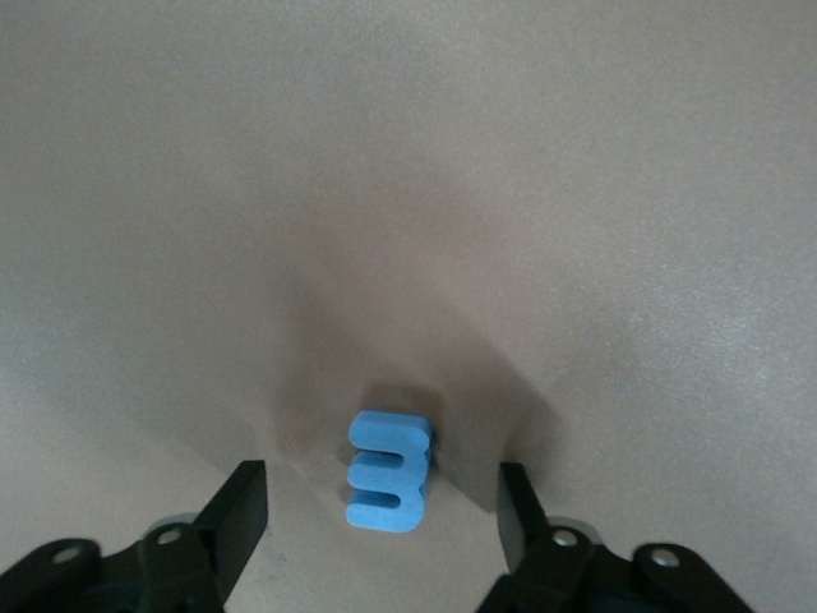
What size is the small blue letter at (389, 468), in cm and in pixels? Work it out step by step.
True size ≈ 3.6 cm
Endpoints: (387, 531), (391, 413)
Size in pixels = √((391 − 387)² + (531 − 413)²) = 118 px
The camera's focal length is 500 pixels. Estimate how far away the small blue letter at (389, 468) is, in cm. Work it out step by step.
Depth = focal length × true size ÷ size in pixels = 500 × 3.6 ÷ 118 = 15.3 cm
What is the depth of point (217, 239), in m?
0.143
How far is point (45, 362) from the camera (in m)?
0.160
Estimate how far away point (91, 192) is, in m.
0.144
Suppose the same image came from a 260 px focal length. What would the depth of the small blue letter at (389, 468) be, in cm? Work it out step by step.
Depth = focal length × true size ÷ size in pixels = 260 × 3.6 ÷ 118 = 7.9 cm
